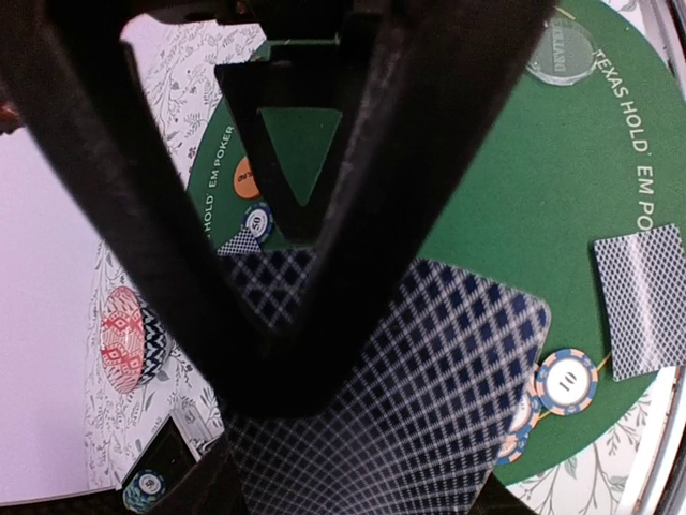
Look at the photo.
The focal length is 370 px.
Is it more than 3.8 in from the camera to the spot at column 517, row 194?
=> yes
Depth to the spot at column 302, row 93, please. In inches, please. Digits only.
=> 5.0
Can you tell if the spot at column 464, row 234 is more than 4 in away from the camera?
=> yes
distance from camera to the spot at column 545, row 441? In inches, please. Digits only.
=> 7.2
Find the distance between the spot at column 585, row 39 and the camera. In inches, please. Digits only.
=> 7.8
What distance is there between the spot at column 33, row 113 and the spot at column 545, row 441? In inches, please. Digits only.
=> 10.1
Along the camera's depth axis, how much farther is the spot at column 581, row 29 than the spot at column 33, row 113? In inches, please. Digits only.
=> 6.9
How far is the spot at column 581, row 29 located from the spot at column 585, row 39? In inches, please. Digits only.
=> 0.4
